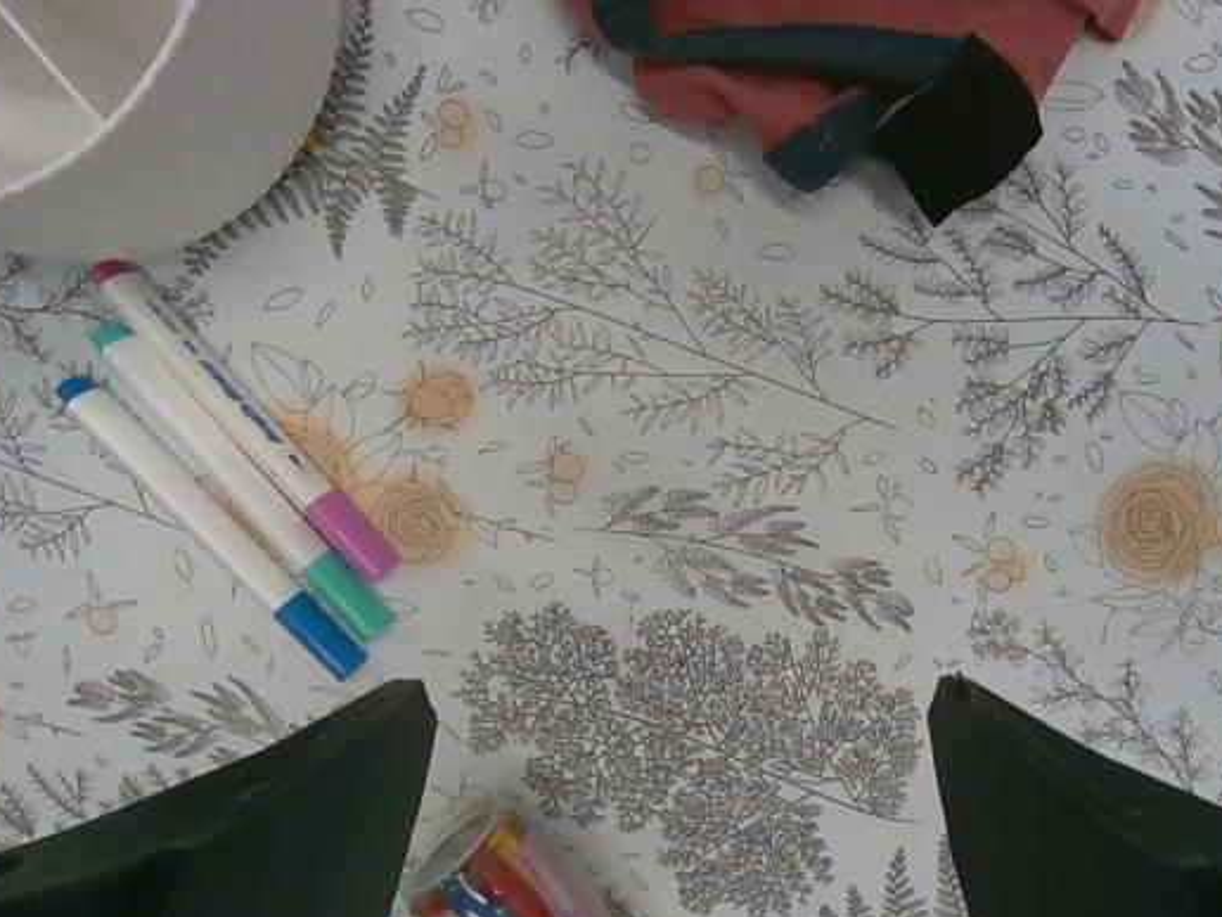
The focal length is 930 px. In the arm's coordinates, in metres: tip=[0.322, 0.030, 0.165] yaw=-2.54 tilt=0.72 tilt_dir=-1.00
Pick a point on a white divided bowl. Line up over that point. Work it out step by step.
White divided bowl: pixel (88, 171)
Spot straight below the gripper: (674, 566)
Error right in the picture: about -0.123 m
Error up in the picture: about 0.097 m
Picture right, in the arm's axes = (cos(yaw), sin(yaw)) = (cos(-2.54), sin(-2.54)) = (-0.824, -0.566)
Picture up, in the arm's axes = (-sin(yaw), cos(yaw)) = (0.566, -0.824)
Move = error right * picture right + error up * picture up = -0.123 * (-0.824, -0.566) + 0.097 * (0.566, -0.824) = (0.156, -0.010) m
Target = tip + move = (0.322, 0.030) + (0.156, -0.010) = (0.478, 0.020) m
Distance to move = sqrt(0.156^2 + (-0.010)^2) = 0.156 m
Already lined up (within 0.02 m)? 0.156 >= 0.02, so no
